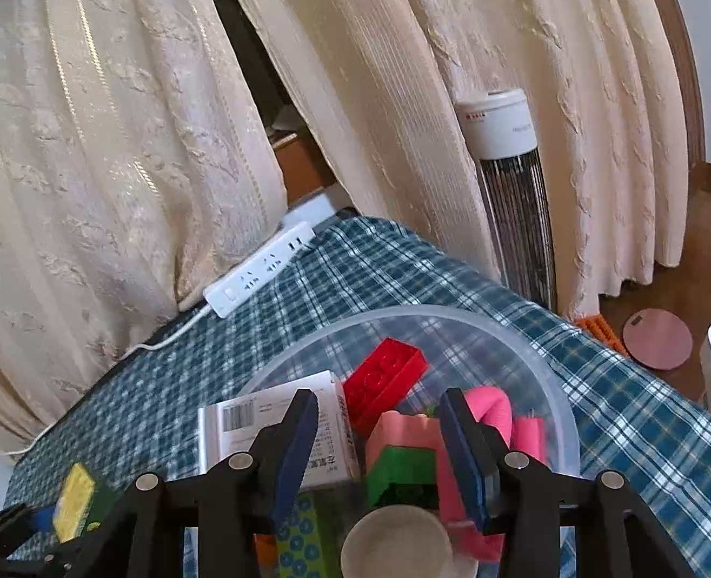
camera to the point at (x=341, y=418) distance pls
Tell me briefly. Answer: Estimated at 6.5 in.
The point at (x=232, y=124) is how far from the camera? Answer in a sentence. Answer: The depth is 14.6 in.
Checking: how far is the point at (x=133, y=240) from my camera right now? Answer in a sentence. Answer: That's 16.4 in.
